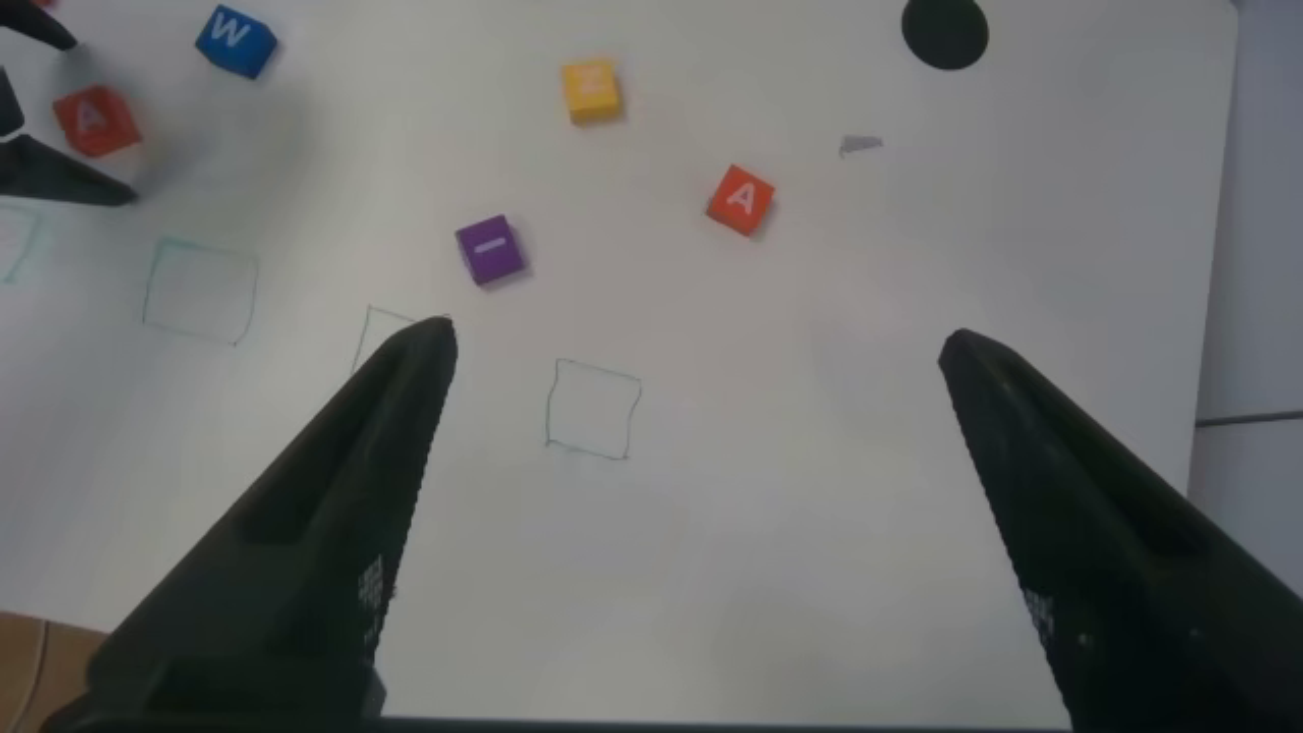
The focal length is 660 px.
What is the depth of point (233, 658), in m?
0.065
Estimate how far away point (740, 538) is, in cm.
37.3
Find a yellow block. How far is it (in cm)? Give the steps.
Pixel: (591, 84)
Edge pixels: (585, 62), (597, 119)
Size in the image = √((597 − 585)² + (119 − 62)²) = 58 px
True size ≈ 3.4 cm
Depth = focal length × true size / size in the image = 660 × 3.4 / 58 = 38.7 cm
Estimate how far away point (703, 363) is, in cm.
38.5
